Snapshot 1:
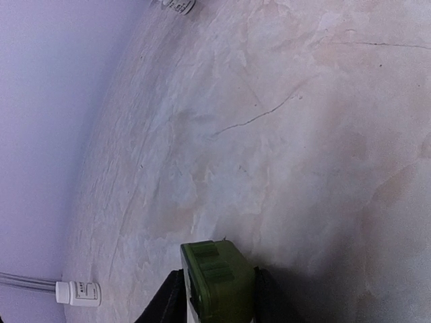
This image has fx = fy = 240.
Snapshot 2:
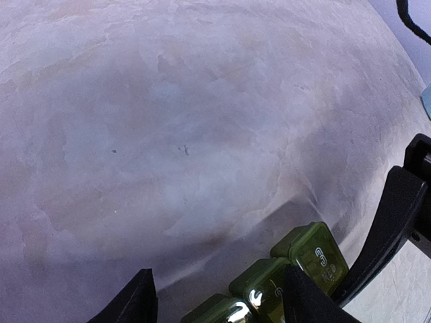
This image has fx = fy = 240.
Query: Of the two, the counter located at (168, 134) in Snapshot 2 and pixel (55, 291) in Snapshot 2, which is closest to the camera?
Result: pixel (55, 291) in Snapshot 2
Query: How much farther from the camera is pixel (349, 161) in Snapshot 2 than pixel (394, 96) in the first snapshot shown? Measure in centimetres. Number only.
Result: 9.8
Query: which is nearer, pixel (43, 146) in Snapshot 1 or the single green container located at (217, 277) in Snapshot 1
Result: single green container located at (217, 277) in Snapshot 1
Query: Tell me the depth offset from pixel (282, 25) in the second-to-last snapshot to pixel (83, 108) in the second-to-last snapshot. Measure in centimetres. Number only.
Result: 41.5
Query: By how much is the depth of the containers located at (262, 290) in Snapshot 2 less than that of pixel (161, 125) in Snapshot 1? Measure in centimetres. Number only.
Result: 12.5
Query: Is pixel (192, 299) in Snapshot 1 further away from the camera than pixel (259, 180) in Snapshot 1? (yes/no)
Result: no
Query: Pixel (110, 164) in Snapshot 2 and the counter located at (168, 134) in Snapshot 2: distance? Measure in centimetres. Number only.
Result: 3.3
